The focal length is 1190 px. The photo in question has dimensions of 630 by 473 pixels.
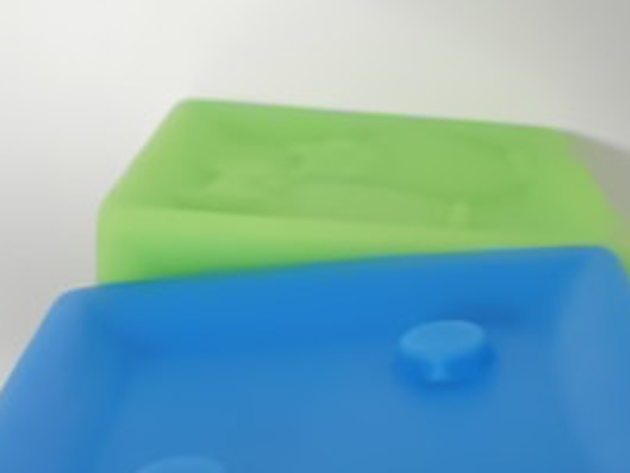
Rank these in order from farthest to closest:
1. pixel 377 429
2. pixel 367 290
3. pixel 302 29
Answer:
pixel 302 29 > pixel 367 290 > pixel 377 429

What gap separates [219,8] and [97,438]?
86 millimetres

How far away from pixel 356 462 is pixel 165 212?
0.144ft

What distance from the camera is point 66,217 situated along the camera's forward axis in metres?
0.172

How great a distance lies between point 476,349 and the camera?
0.094 m

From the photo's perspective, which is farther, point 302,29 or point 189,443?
point 302,29

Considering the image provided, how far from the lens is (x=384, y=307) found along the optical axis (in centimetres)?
11.1

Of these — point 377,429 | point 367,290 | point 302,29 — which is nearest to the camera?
point 377,429

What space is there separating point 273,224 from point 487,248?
0.022 m

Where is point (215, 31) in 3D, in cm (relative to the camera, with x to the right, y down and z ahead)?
(-1.4, -2.8, 16.3)

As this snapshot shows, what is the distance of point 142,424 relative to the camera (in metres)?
0.092

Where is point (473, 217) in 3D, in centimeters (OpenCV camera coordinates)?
(1.7, -0.2, 12.5)

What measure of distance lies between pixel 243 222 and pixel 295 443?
3.7 centimetres

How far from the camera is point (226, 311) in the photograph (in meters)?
0.110

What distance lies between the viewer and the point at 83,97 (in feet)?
0.548

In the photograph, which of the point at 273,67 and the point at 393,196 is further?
the point at 273,67

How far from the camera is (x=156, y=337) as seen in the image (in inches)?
4.17

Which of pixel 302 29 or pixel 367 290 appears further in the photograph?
pixel 302 29

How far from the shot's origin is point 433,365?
9.4 centimetres

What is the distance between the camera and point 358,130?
0.516 ft

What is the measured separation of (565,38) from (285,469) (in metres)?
0.095

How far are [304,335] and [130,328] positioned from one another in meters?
0.015

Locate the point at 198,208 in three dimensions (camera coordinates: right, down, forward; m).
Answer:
(-0.012, -0.003, 0.122)
